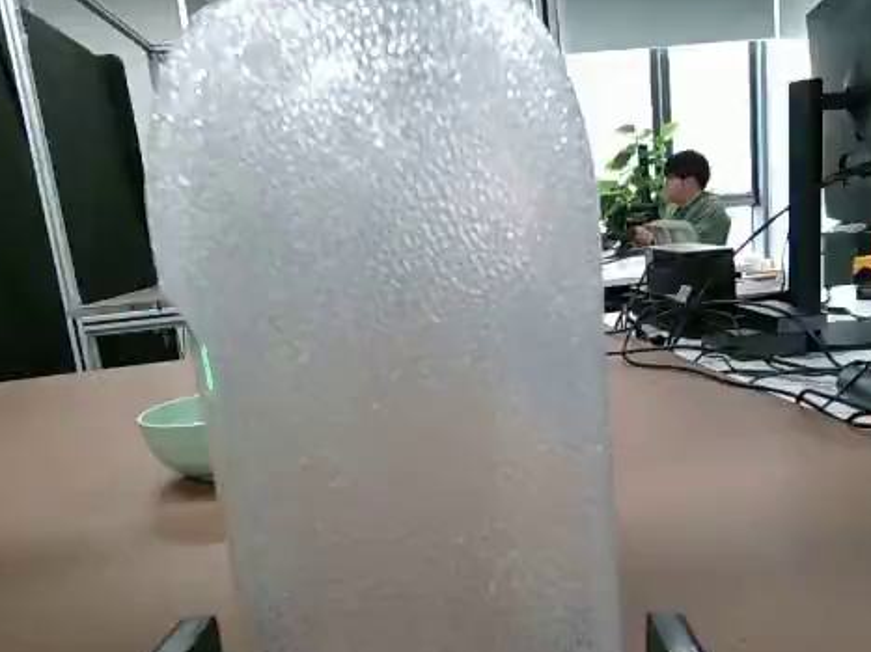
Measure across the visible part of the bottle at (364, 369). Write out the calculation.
Actual span ≈ 7.0 cm
Edge pixels: (214, 379), (603, 354)
Apparent span = √((603 − 214)² + (379 − 354)²) = 390 px
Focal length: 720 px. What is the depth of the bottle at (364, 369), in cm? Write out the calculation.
Distance = focal length × actual span / apparent span = 720 × 7.0 / 390 = 12.9 cm
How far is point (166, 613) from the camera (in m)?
0.385
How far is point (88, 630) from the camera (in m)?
0.375
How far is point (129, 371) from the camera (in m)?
1.239
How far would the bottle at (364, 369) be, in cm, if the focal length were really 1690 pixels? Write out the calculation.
Distance = focal length × actual span / apparent span = 1690 × 7.0 / 390 = 30.3 cm
